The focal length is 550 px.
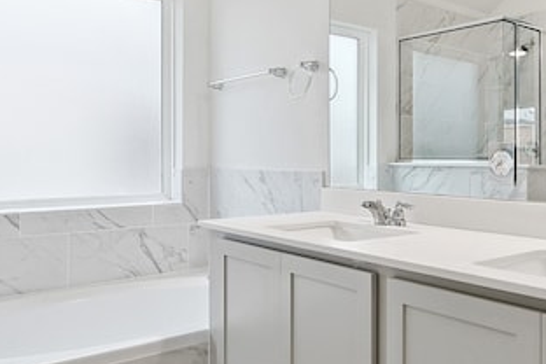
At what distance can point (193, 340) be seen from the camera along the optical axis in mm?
2080

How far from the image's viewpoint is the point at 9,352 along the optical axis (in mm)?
2475

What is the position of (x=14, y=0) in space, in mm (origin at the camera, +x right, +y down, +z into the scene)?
(-1193, -862, 2776)

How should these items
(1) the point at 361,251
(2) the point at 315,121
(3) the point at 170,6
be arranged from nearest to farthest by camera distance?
(1) the point at 361,251 < (2) the point at 315,121 < (3) the point at 170,6

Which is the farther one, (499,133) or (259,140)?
(259,140)

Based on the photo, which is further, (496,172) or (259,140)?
(259,140)

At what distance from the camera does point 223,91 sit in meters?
3.11

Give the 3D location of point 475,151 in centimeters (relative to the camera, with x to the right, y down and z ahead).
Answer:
(67, -10, 173)

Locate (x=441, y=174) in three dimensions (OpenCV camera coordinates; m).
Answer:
(0.60, -0.03, 1.87)

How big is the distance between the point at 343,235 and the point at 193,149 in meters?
1.44

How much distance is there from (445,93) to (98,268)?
1.94m

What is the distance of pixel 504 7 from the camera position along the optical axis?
5.19ft

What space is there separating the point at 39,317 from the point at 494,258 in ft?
6.77

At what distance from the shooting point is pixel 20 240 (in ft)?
8.92

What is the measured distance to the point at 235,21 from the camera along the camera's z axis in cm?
298

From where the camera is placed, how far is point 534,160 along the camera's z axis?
5.09 feet

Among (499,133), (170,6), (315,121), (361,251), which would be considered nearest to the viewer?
(361,251)

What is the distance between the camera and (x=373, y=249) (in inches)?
54.0

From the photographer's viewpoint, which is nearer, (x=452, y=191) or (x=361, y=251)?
(x=361, y=251)

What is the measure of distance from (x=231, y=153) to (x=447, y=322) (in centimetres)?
202

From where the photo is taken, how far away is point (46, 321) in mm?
2601

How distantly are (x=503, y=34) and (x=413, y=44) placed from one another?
404mm

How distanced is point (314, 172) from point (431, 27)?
2.80 ft
